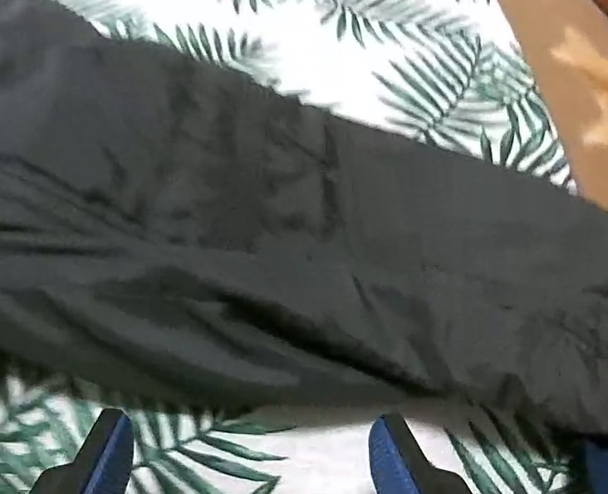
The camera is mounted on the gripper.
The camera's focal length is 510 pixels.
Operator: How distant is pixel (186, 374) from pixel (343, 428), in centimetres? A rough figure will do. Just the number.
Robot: 6
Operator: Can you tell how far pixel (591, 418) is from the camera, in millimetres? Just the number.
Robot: 141
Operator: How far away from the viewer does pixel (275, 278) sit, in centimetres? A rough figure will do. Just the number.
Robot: 15
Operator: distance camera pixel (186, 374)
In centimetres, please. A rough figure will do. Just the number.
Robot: 15
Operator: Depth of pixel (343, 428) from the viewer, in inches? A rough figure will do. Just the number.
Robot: 7
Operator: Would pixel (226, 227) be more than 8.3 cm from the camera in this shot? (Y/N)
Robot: Y
